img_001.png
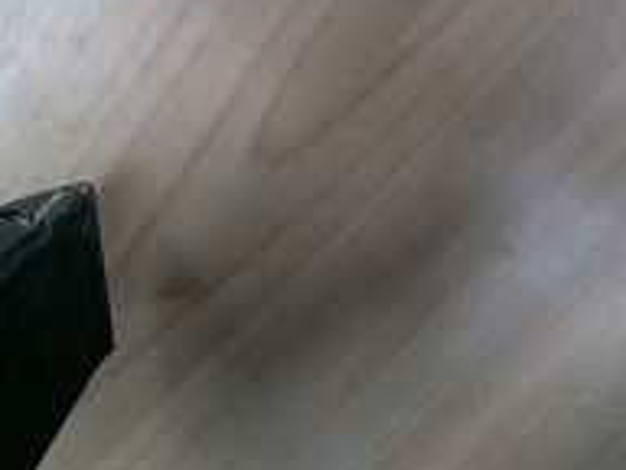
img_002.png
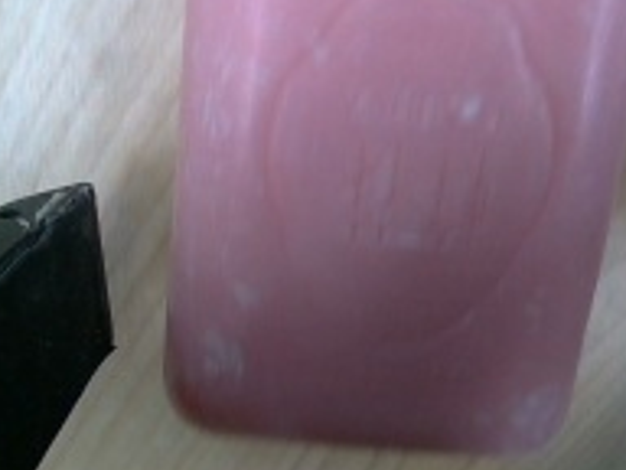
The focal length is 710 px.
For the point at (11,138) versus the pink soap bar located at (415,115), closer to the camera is the pink soap bar located at (415,115).
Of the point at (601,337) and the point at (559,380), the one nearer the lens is the point at (559,380).
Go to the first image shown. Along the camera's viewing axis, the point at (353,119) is 3.9 inches out.
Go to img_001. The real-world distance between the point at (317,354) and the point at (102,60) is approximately 2.1 inches.
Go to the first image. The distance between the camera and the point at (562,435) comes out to 4.7 inches.
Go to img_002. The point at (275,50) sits 3.0 inches from the camera.
